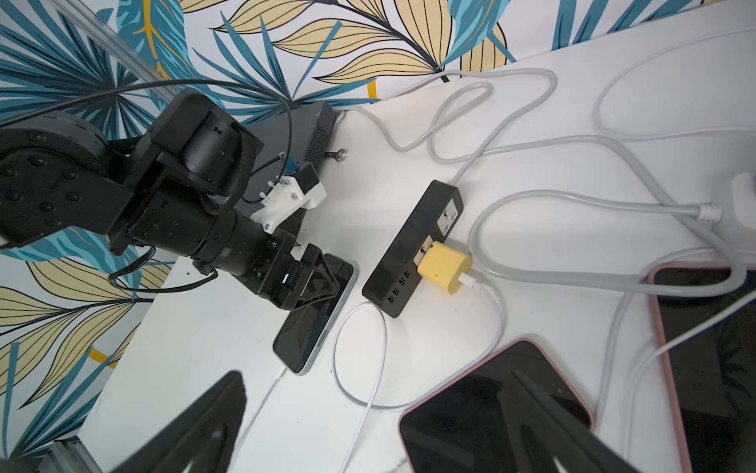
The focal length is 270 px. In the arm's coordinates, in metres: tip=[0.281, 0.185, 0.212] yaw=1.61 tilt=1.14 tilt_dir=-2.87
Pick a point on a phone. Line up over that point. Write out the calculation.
Phone: at (300, 337)
Going straight down, the gripper lands at: (470, 417)
Offset right in the picture ≈ -0.203 m
Offset up in the picture ≈ 0.087 m
Picture right, in the arm's axes = (cos(yaw), sin(yaw)) = (cos(1.61), sin(1.61)) = (-0.039, 0.999)
Picture up, in the arm's axes = (-sin(yaw), cos(yaw)) = (-0.999, -0.039)
Move = offset right · picture right + offset up · picture up = -0.203 · (-0.039, 0.999) + 0.087 · (-0.999, -0.039) = (-0.079, -0.206) m
New position = tip + move = (0.281, 0.185) + (-0.079, -0.206) = (0.202, -0.021) m
Distance to move = √((-0.079)² + (-0.206)²) = 0.221 m
Lined up before the move (within 0.02 m)? 0.221 ≥ 0.02, so no
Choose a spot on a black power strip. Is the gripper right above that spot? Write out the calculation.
Black power strip: at (395, 278)
Going straight down, the gripper lands at: (470, 417)
Offset right in the picture ≈ -0.048 m
Offset up in the picture ≈ 0.117 m
Picture right, in the arm's axes = (cos(yaw), sin(yaw)) = (cos(1.61), sin(1.61)) = (-0.039, 0.999)
Picture up, in the arm's axes = (-sin(yaw), cos(yaw)) = (-0.999, -0.039)
Move = offset right · picture right + offset up · picture up = -0.048 · (-0.039, 0.999) + 0.117 · (-0.999, -0.039) = (-0.115, -0.053) m
New position = tip + move = (0.281, 0.185) + (-0.115, -0.053) = (0.166, 0.132) m
Distance to move = √((-0.115)² + (-0.053)²) = 0.127 m
Lined up (within 0.02 m)? 0.127 ≥ 0.02, so no
